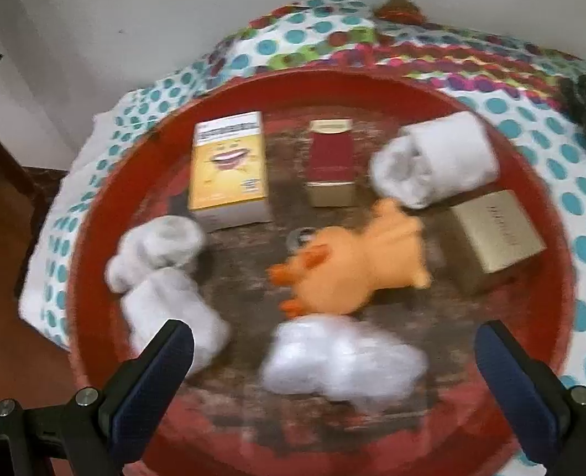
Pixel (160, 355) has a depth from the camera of 88 mm.
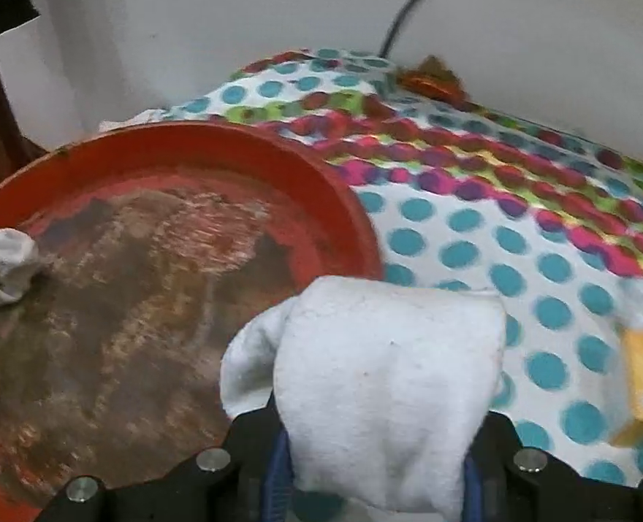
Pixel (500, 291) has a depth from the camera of 245 mm.
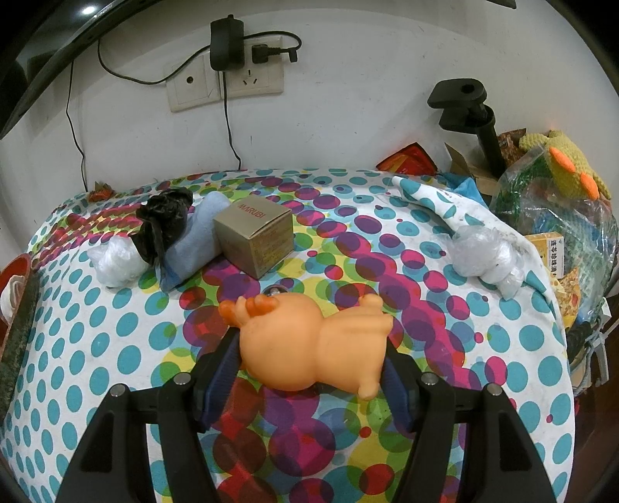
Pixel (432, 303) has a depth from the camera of 158 mm.
